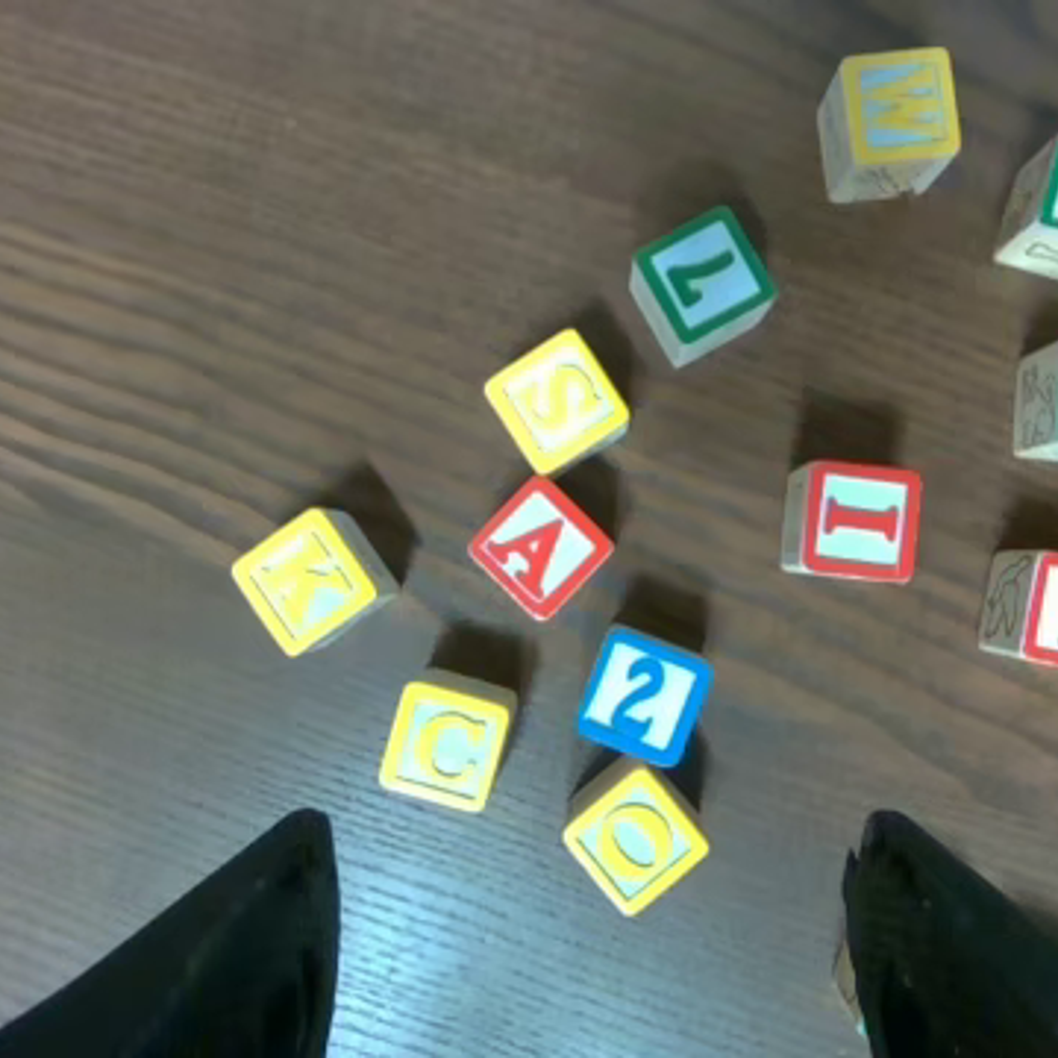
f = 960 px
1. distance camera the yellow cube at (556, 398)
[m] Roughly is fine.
approx. 0.26 m
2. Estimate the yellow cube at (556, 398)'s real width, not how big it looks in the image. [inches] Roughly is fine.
approx. 1 in
